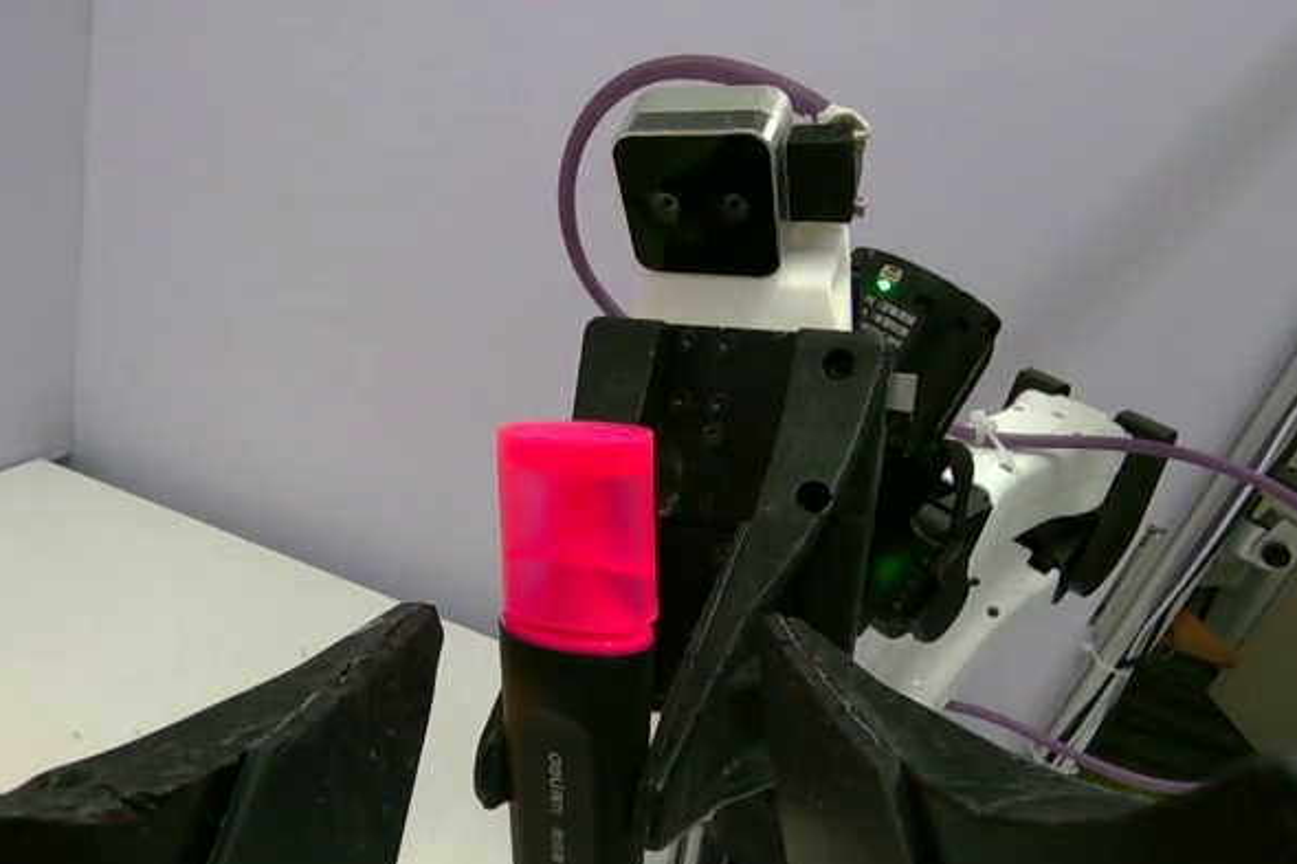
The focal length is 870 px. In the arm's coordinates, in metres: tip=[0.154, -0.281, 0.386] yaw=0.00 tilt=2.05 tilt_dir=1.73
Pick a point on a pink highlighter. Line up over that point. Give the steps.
Pink highlighter: pixel (577, 478)
Spot straight below the gripper: (593, 631)
Error right in the image: about -0.010 m
Error up in the image: about -0.008 m, after correcting for the viewing angle (in raw pixels, the point is above the landing spot)
Image right, in the arm's axes = (cos(yaw), sin(yaw)) = (cos(0.00), sin(0.00)) = (1.000, 0.000)
Image up, in the arm's axes = (-sin(yaw), cos(yaw)) = (0.000, 1.000)
Move = error right * image right + error up * image up = -0.010 * (1.000, 0.000) + (-0.008) * (0.000, 1.000) = (-0.010, -0.008) m
Target = tip + move = (0.154, -0.281) + (-0.010, -0.008) = (0.144, -0.289) m
Length of the move = sqrt((-0.010)^2 + (-0.008)^2) = 0.013 m
Already lined up (within 0.02 m)? 0.013 < 0.02, so yes
